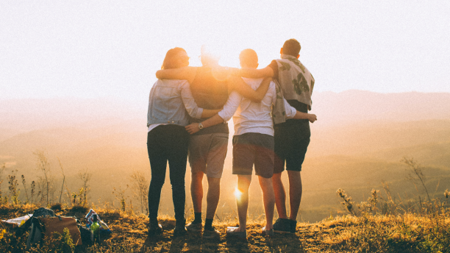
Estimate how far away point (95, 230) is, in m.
2.998
